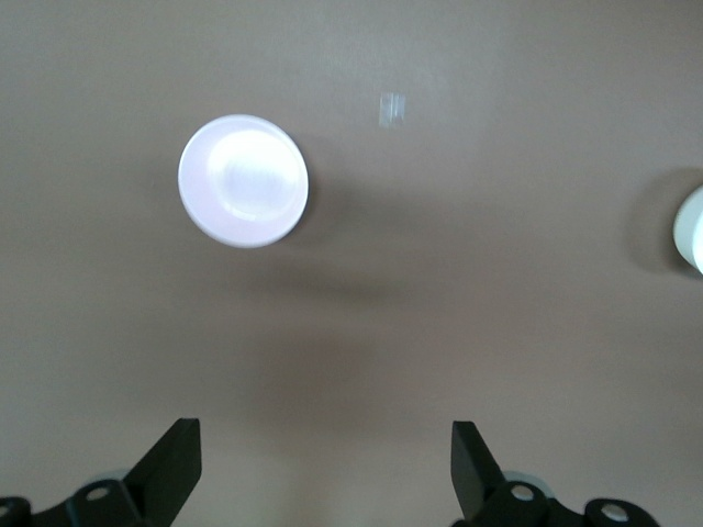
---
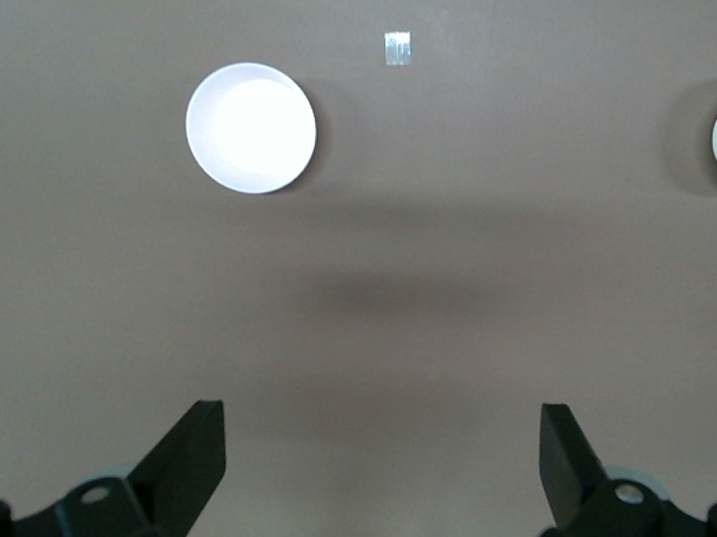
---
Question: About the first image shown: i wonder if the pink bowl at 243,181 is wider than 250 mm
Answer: no

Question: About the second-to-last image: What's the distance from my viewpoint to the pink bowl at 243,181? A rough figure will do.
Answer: The estimated depth of the pink bowl at 243,181 from the camera is 432 mm.

